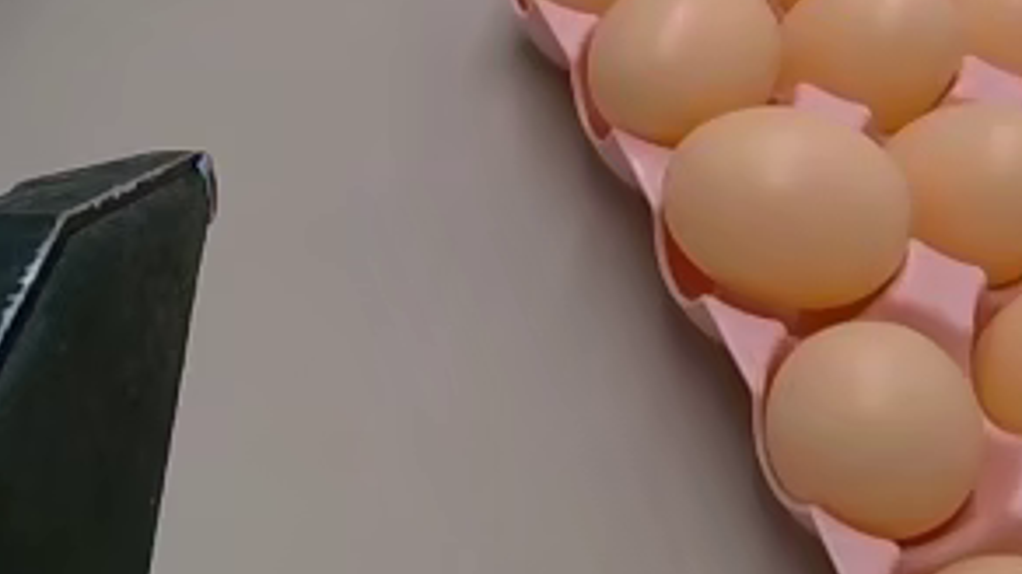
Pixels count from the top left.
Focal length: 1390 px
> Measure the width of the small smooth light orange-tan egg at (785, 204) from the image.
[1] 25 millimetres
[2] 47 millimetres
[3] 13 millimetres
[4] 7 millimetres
2
